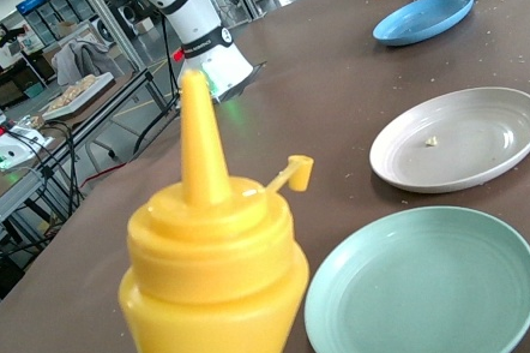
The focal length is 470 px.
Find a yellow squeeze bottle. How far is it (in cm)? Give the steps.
Position in the image: (215, 282)
Edges: (131, 256), (297, 307)
Apparent size = sqrt((297 - 131)^2 + (307 - 256)^2) = 174 px
Actual size ≈ 3.8 cm
Depth = focal length * actual size / apparent size = 470 * 3.8 / 174 = 10.3 cm
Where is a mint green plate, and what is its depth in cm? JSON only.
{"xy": [423, 300], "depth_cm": 40.5}
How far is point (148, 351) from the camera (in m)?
0.102
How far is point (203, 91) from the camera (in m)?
0.095
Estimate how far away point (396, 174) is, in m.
0.559
